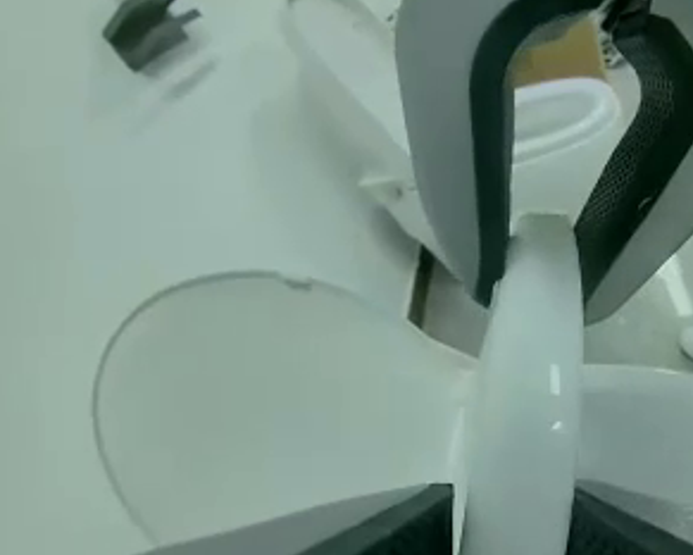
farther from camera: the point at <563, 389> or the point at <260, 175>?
point at <260, 175>

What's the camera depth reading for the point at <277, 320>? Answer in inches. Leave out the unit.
15.3

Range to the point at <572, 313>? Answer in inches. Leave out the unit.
2.7

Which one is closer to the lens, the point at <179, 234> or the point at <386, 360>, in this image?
point at <386, 360>

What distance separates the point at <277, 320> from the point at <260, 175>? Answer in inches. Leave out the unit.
20.8

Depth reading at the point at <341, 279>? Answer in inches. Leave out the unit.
37.7

